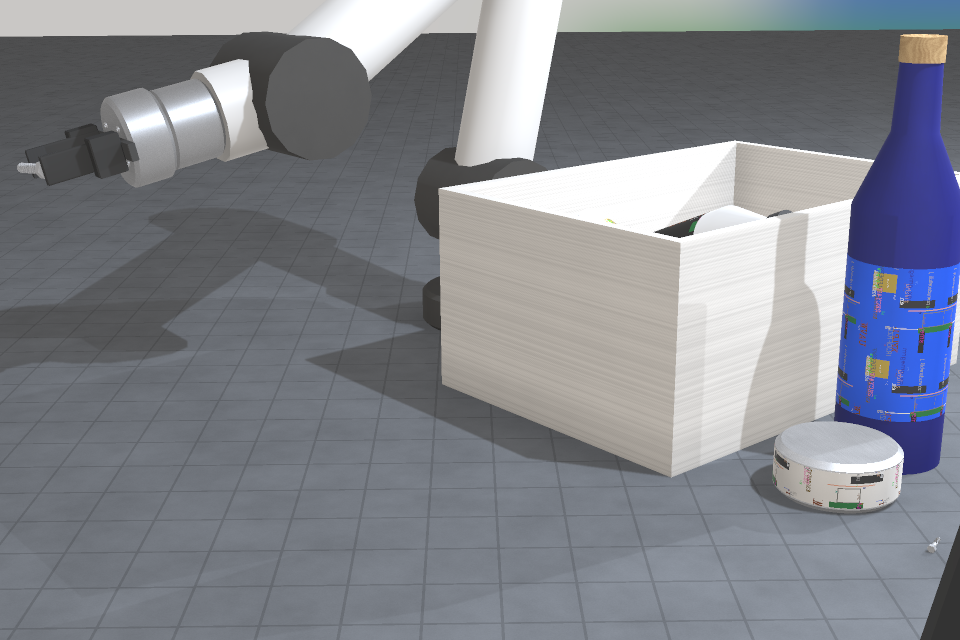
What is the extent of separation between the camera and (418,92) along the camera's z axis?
3170 mm

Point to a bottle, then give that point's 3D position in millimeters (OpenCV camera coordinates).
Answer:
(904, 271), at (286, -33, 845)

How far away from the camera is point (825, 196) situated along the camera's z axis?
1.179 metres

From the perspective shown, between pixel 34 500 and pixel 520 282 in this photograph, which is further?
pixel 520 282

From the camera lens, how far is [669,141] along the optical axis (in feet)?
7.766

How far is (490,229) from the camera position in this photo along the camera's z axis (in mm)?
985

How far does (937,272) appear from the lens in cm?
84.5

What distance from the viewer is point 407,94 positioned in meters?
3.130

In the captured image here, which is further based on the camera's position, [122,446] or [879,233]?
[122,446]

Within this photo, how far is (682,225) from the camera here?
3.477ft

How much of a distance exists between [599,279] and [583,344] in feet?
0.180

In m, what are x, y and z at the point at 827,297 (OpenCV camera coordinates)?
(0.267, -0.017, 0.963)

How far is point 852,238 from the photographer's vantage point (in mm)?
872

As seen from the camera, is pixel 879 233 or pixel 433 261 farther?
pixel 433 261

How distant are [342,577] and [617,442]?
0.850ft

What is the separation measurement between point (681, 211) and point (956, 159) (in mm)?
1137

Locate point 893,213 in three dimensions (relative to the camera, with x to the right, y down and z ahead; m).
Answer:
(0.277, -0.071, 0.838)

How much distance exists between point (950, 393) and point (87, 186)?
54.84 inches
